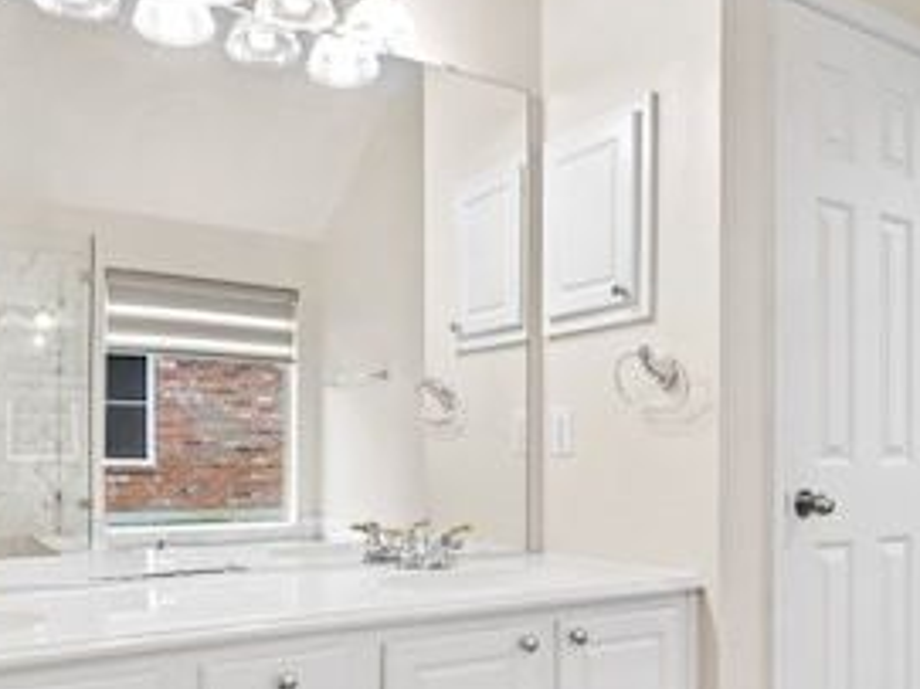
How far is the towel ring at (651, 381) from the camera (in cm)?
218.4
